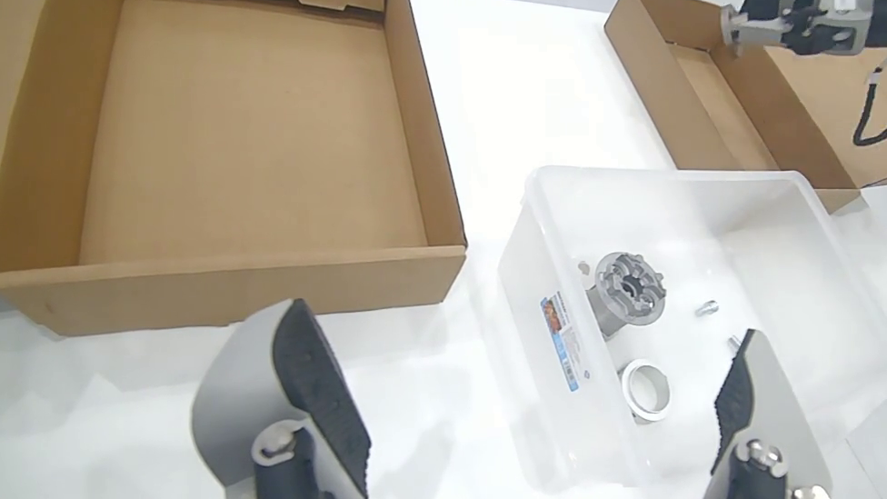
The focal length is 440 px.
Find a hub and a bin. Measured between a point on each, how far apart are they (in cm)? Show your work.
Hub: at (631, 286), depth: about 31.0 cm
Bin: at (752, 224), depth: about 41.6 cm
Offset in the image plane: about 16.4 cm
Depth offset = 41.6 - 31.0 = 10.6 cm
Distance = sqrt(offset in the image plane^2 + depth offset^2) = sqrt(16.4^2 + 10.6^2) = 19.5 cm
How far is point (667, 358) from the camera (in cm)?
37.6
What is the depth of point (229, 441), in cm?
8.3
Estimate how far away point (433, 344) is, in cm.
29.9
